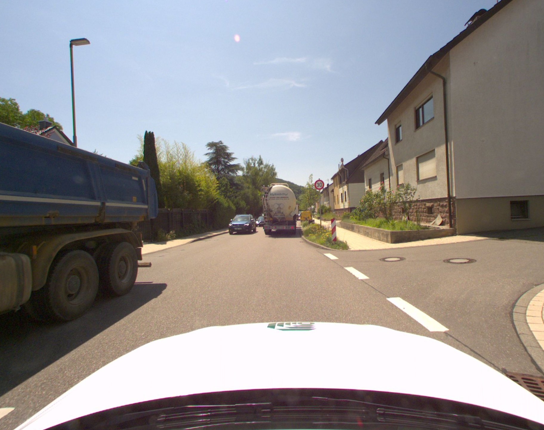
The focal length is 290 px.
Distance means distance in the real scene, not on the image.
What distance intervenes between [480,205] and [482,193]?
476mm

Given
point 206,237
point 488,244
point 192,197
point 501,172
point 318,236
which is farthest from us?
point 192,197

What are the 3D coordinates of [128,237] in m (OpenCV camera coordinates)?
(-3.32, 0.50, 6.93)

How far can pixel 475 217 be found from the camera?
37.9ft

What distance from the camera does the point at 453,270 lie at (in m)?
6.46

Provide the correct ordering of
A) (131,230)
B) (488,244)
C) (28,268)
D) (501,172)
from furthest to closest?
(501,172)
(488,244)
(131,230)
(28,268)

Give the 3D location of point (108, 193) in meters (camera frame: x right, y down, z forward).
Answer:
(-2.97, -0.38, 5.46)

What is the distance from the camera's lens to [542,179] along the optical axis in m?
11.2

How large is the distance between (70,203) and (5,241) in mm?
879

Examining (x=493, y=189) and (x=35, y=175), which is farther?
(x=493, y=189)

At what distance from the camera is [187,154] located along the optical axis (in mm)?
21953

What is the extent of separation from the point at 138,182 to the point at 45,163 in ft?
8.31

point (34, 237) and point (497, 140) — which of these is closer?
point (34, 237)

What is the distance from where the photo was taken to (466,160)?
11509 mm

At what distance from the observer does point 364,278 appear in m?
6.71

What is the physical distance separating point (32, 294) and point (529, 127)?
631 inches

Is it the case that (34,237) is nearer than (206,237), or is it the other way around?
(34,237)

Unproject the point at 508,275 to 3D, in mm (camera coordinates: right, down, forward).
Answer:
(4732, 1204, 5565)

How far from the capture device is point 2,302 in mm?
3618

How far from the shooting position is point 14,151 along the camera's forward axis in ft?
12.0

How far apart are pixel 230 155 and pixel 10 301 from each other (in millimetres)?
56964

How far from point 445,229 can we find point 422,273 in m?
6.69

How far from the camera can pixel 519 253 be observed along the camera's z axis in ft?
24.0
